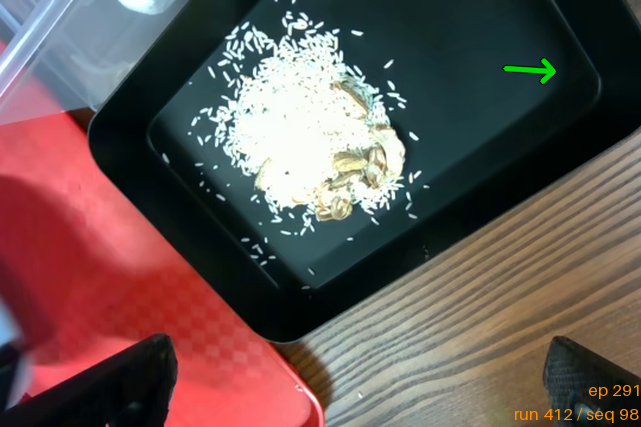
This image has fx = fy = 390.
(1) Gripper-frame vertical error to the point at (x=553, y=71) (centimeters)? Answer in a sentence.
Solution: In the gripper frame, the vertical correction needed to align with the point at (x=553, y=71) is 5.4 centimeters up.
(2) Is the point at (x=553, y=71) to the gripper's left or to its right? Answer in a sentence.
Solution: In the photo, the point at (x=553, y=71) is found to the right of the gripper.
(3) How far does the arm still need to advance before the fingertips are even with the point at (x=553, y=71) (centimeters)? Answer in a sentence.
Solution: The approach depth from the fingertips to the point at (x=553, y=71) is about 15.5 centimeters.
